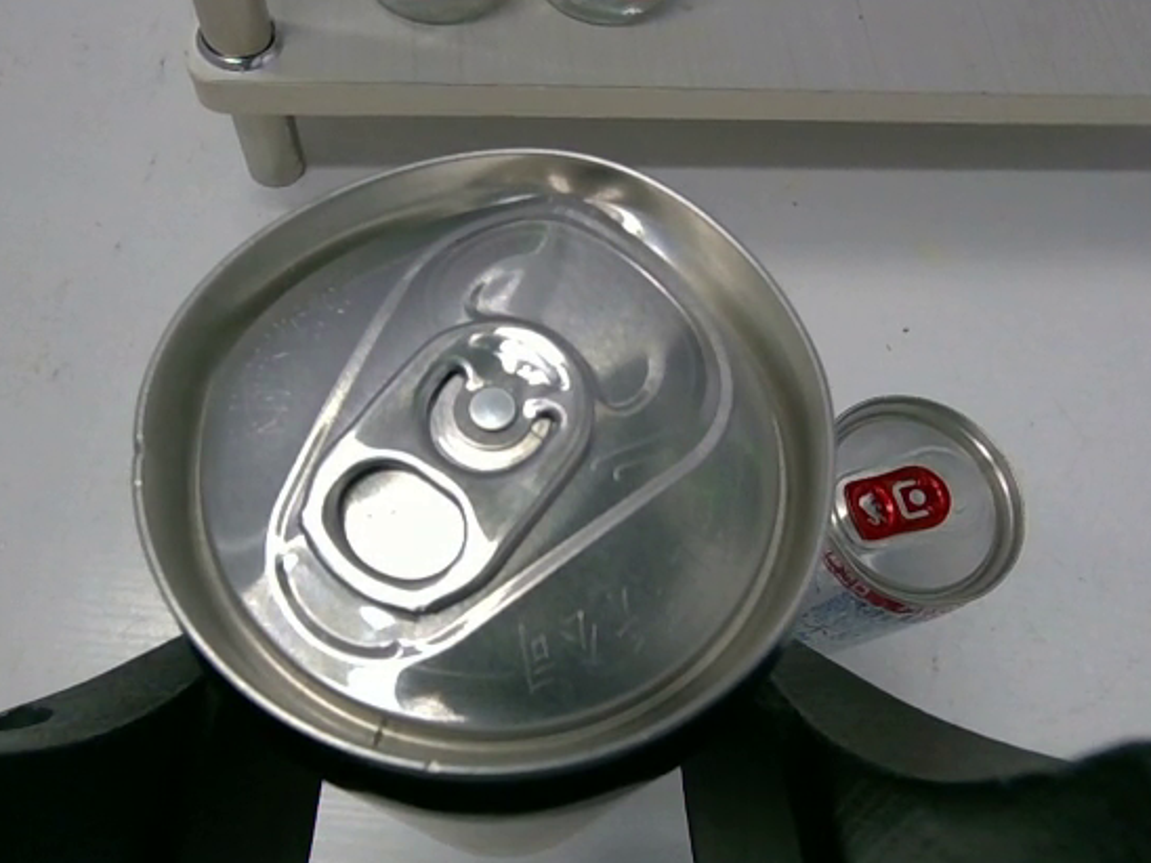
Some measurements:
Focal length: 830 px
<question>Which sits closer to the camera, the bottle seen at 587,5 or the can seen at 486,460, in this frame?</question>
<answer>The can</answer>
